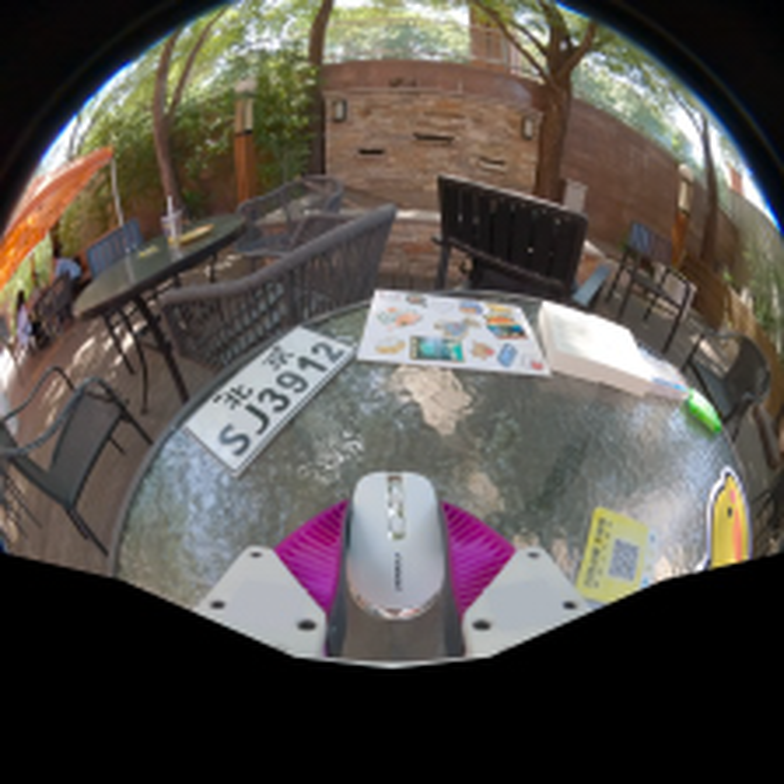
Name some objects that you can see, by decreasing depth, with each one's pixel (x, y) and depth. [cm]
plastic drink cup: [173, 225]; 76.1 cm
black wooden chair: [523, 243]; 72.1 cm
white sticker sheet: [432, 330]; 35.1 cm
white license plate: [253, 404]; 26.0 cm
yellow QR code card: [617, 554]; 16.3 cm

